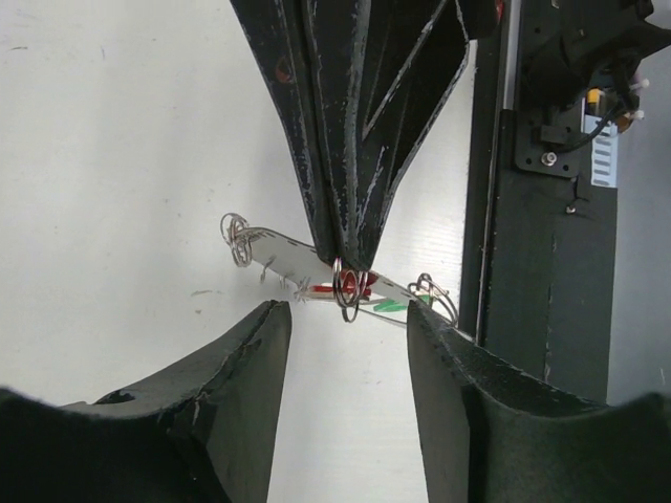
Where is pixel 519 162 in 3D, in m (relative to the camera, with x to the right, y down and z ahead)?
(0.180, -0.086, 0.438)

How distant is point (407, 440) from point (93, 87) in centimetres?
41.9

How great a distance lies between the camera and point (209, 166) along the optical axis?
0.410 metres

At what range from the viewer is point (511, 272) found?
43.2 centimetres

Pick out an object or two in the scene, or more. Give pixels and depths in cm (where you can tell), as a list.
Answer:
- keyring (272, 245)
- red key (327, 288)
- green key (388, 306): 40.6 cm

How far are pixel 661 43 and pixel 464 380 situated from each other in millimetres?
377

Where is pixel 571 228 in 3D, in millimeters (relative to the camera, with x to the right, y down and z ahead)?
(235, -22, 443)

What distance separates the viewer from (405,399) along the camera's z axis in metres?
0.406

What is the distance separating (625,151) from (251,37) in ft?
1.565

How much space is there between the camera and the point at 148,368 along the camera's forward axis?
15.18 inches

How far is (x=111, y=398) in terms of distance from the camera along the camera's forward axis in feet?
0.248

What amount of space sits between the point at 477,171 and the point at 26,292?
417 mm

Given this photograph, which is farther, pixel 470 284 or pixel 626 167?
pixel 626 167

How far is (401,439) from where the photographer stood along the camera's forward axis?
1.318 ft

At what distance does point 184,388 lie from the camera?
7.8 cm

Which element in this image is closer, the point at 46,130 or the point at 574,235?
the point at 46,130

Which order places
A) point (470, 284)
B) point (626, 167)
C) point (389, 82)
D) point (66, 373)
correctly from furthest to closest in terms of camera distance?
point (626, 167)
point (470, 284)
point (66, 373)
point (389, 82)

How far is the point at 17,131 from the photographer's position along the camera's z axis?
0.396 meters
